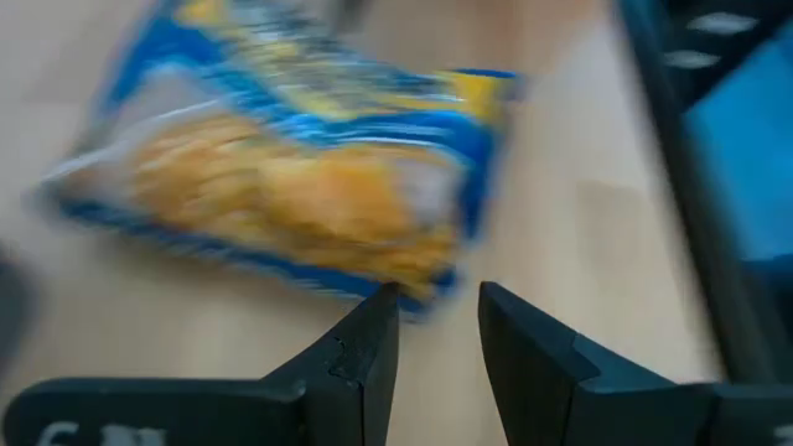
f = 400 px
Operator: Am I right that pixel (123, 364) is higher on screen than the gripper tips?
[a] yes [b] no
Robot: [b]
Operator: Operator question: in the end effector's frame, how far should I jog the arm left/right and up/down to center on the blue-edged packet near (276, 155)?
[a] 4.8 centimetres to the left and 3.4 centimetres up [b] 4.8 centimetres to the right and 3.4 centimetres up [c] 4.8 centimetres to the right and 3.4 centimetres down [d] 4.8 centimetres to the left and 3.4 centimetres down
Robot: [a]
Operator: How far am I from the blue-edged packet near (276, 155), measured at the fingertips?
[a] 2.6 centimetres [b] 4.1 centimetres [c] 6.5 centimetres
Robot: [c]
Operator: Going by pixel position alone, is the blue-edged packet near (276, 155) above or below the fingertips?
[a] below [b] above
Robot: [b]
